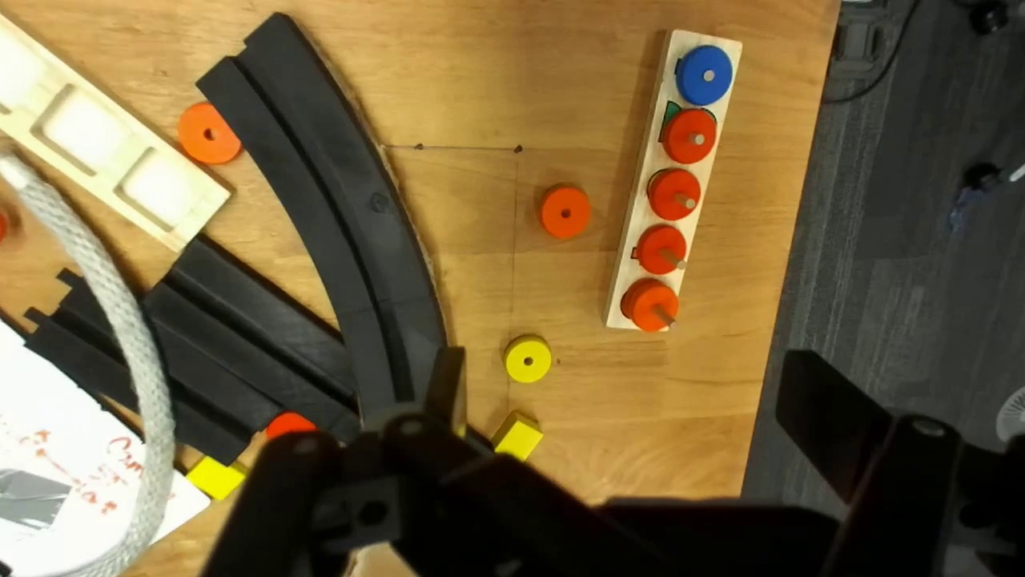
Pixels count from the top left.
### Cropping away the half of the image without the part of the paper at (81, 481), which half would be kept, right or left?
left

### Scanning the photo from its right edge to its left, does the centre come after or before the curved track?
before

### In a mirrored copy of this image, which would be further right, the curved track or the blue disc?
the curved track

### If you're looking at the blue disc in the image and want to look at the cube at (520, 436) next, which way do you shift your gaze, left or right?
left

